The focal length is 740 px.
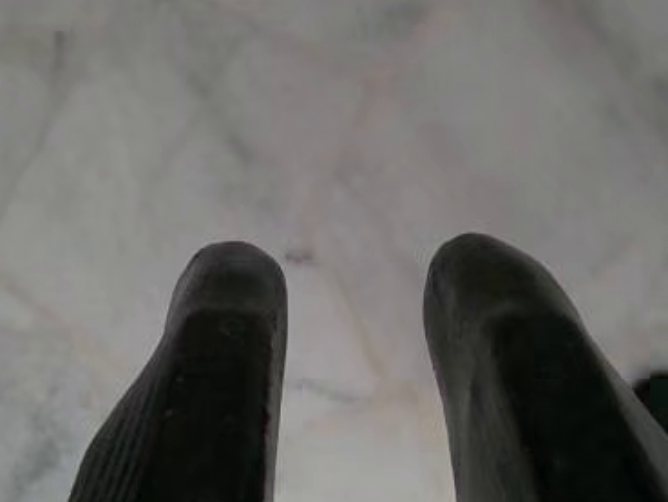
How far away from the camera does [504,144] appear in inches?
27.87

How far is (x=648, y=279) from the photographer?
2.168ft

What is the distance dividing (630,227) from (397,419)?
27.9 cm

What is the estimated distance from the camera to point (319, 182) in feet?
2.468

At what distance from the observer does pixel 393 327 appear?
72.1cm

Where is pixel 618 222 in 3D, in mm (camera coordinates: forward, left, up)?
(672, -257, 26)

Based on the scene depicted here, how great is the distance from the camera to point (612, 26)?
69.1cm

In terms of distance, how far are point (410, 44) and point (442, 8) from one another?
4.8 cm

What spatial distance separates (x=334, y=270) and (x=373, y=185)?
3.71 inches

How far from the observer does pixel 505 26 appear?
0.718m

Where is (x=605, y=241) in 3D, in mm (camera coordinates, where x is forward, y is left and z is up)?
(673, -246, 8)

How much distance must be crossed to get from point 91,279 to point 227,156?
0.681ft

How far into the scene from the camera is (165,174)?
31.57 inches

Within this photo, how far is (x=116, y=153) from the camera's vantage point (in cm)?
82.1

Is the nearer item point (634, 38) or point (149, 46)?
point (634, 38)

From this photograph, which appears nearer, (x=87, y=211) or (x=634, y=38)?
(x=634, y=38)

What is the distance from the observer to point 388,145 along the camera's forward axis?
737mm

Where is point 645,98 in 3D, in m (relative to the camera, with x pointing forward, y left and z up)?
(0.677, -0.285, 0.139)

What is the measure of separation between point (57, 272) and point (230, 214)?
8.69 inches

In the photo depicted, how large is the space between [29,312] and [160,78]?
1.001ft
